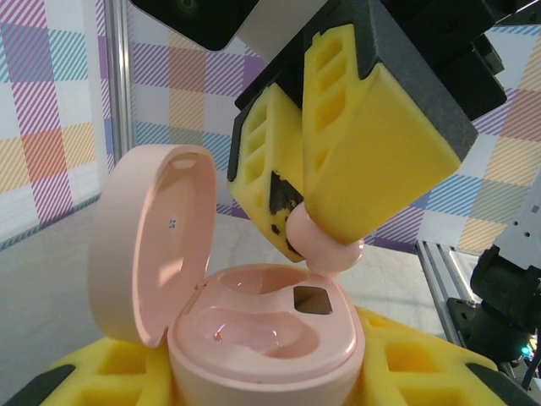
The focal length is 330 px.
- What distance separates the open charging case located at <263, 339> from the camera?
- 0.063 m
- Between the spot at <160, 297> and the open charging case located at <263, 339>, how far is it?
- 0.024 m
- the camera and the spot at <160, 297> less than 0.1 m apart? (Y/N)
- Y
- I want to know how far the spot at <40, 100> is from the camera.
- 0.601 m
